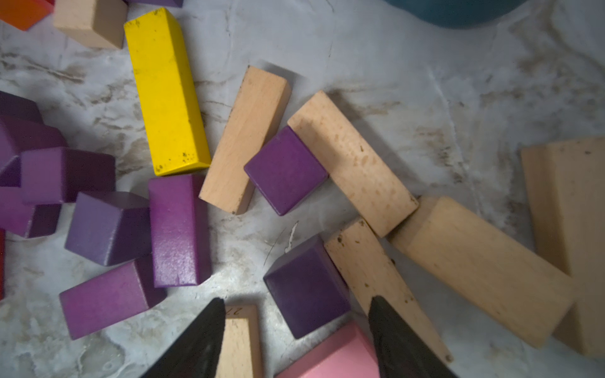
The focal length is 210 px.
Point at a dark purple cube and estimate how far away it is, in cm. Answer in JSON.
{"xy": [306, 288], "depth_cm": 9.8}
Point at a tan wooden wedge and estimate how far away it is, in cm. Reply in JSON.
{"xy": [366, 271], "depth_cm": 10.6}
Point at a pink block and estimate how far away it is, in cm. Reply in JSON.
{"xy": [330, 353], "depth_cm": 11.0}
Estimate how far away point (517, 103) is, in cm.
11.1
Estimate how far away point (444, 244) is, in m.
0.089
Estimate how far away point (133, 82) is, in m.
0.144
